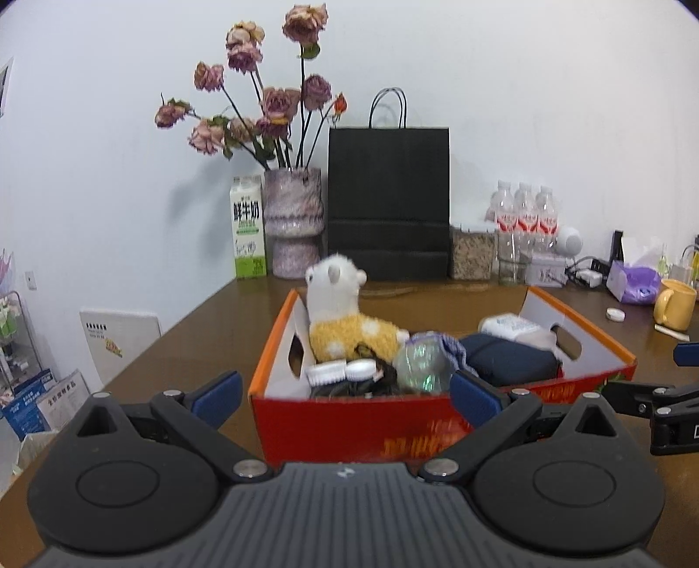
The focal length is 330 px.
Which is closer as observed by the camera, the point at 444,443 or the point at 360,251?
the point at 444,443

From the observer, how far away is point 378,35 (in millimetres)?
618

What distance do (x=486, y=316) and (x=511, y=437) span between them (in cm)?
38.5

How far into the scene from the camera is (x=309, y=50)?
17.56 inches

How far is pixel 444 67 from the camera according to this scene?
631mm

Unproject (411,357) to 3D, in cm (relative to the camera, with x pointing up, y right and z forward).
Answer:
(-5.9, 5.9, 29.1)

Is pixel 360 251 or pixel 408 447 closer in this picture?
pixel 408 447

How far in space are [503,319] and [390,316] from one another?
0.146m

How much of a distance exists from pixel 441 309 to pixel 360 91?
566 millimetres

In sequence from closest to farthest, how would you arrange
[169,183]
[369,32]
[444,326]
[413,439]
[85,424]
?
[85,424] → [413,439] → [444,326] → [369,32] → [169,183]

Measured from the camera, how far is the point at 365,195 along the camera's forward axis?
651 millimetres

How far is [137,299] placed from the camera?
903 millimetres

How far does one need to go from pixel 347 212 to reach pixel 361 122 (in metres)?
0.237

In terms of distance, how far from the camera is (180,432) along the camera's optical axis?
0.228 feet

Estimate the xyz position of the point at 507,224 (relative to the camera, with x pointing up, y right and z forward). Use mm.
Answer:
(156, 372, 682)

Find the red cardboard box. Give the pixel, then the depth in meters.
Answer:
(371,420), 0.200 meters

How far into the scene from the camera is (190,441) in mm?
66

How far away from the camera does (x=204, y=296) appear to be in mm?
874
